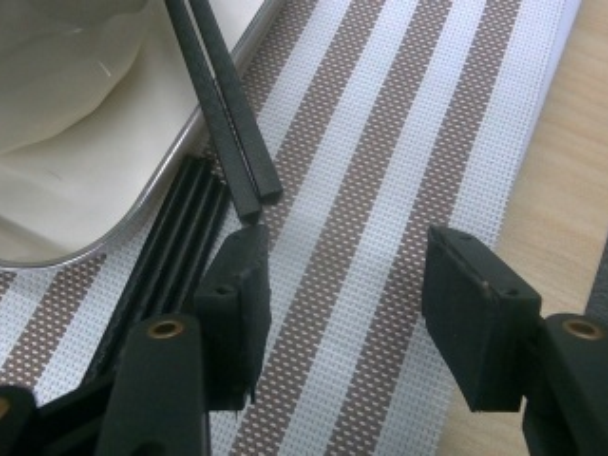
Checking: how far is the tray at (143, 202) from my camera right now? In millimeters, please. 109
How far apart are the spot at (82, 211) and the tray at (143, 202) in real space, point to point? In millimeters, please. 31
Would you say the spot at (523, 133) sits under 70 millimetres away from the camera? No.
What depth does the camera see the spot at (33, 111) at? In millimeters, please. 101
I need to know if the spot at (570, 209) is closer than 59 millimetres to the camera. No.
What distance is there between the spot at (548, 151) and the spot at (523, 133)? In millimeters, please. 26
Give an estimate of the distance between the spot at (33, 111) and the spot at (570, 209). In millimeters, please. 167
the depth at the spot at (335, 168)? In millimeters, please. 131
